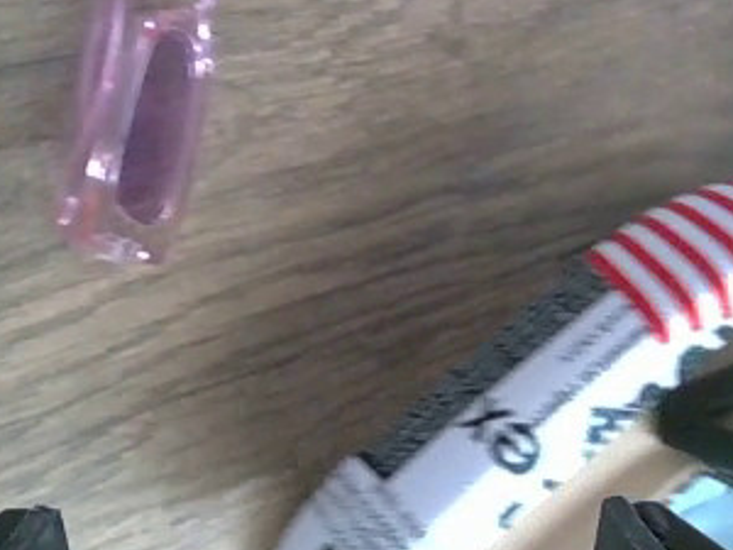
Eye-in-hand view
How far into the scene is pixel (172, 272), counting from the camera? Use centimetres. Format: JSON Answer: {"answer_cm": 26.2}
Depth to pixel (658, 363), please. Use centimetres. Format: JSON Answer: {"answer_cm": 20.6}
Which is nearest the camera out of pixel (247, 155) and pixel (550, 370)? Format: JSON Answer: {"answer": "pixel (550, 370)"}
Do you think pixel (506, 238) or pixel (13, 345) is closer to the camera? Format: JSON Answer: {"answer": "pixel (13, 345)"}
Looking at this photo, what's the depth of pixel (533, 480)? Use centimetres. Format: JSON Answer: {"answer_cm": 20.2}
